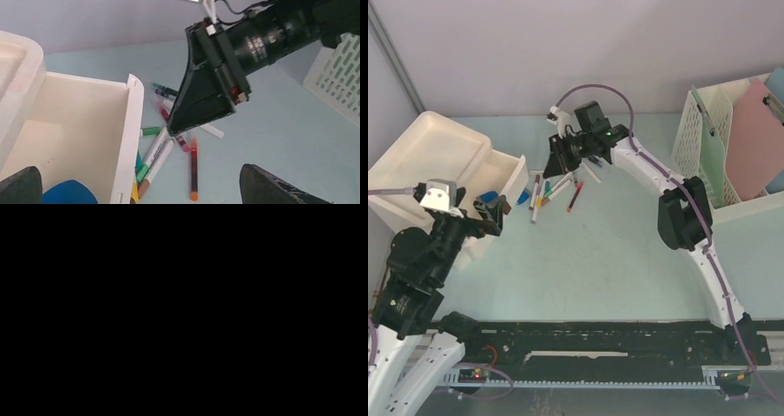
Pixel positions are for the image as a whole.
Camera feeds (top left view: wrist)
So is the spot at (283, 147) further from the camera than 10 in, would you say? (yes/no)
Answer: yes
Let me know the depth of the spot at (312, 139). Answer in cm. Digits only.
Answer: 63.2
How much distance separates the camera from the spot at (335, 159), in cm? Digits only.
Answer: 60.5
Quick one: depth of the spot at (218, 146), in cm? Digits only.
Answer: 58.5
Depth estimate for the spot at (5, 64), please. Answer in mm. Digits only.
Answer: 292
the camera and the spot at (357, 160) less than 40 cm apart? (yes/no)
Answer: no
